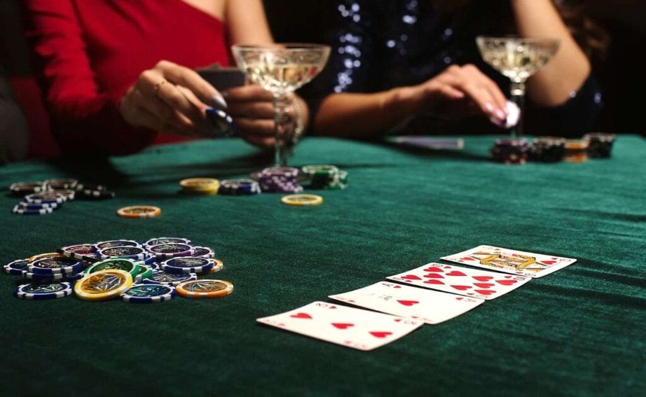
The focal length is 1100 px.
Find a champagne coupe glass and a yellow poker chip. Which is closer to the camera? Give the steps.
Champagne coupe glass: pixel (281, 80), depth ~ 117.1 cm
Yellow poker chip: pixel (103, 285), depth ~ 75.2 cm
Compare the depths: 75.2 < 117.1
Closer: yellow poker chip
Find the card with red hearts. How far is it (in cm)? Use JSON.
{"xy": [344, 324], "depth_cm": 69.6}
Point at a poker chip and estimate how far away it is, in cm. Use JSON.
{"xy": [43, 291], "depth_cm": 74.9}
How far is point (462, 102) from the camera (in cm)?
143.4
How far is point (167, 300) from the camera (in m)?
0.743
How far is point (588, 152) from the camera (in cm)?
142.4
